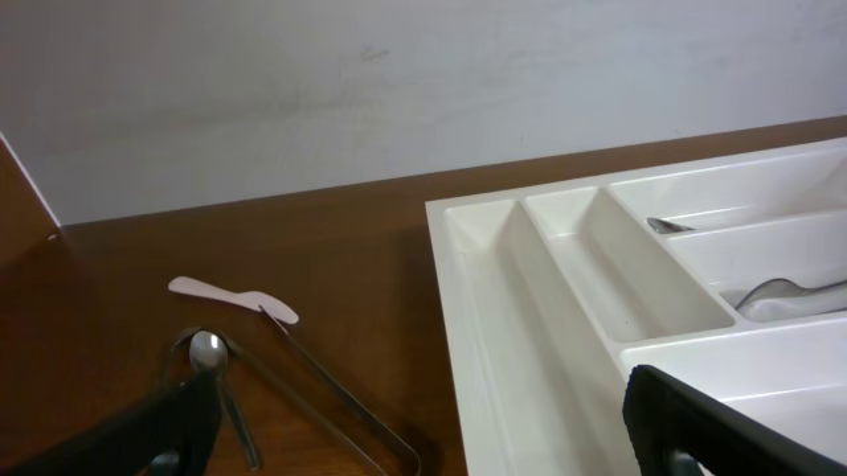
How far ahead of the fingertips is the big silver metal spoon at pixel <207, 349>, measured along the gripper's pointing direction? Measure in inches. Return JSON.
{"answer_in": 7.8}

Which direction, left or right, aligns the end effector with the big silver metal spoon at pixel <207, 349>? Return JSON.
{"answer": "left"}

